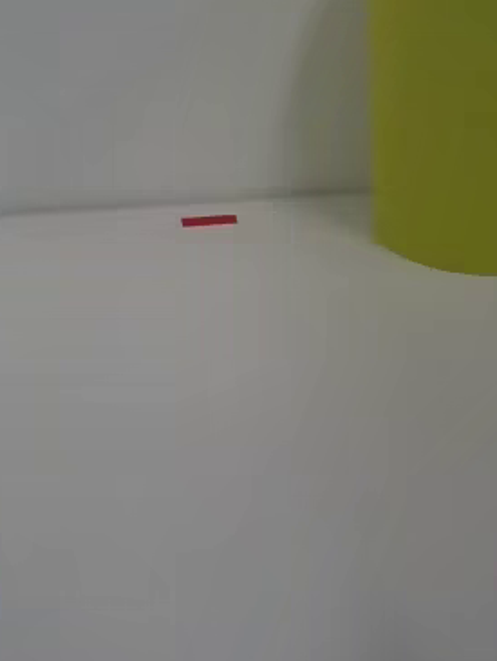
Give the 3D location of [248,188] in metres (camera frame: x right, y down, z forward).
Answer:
(0.000, -0.125, 0.633)

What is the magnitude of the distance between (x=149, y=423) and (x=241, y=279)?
172 millimetres

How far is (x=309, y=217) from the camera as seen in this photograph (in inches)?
23.67

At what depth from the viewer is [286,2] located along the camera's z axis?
21.87 inches

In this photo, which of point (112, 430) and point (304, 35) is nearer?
point (112, 430)

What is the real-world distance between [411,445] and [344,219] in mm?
293

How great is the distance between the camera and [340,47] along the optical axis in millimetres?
576

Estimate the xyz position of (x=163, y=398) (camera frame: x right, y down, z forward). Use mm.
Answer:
(-46, 37, 382)

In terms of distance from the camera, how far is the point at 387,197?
0.515 metres

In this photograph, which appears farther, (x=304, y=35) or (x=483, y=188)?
(x=304, y=35)

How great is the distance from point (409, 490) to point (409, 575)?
0.049m

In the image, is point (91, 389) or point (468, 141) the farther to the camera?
point (468, 141)

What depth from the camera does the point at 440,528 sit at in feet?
0.972

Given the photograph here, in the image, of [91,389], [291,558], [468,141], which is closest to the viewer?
[291,558]

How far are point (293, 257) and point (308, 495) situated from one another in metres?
0.253

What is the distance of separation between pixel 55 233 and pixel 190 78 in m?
0.166

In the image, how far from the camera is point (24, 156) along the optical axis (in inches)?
23.42

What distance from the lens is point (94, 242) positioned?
22.21 inches

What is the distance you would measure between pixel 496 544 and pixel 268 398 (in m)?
0.140

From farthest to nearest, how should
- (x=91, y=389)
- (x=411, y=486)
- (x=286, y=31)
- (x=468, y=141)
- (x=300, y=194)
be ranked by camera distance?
1. (x=300, y=194)
2. (x=286, y=31)
3. (x=468, y=141)
4. (x=91, y=389)
5. (x=411, y=486)

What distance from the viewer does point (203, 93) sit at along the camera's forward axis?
0.585 metres

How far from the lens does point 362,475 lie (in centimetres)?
32.6

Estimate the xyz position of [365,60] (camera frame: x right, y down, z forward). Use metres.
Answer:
(0.095, -0.217, 0.578)
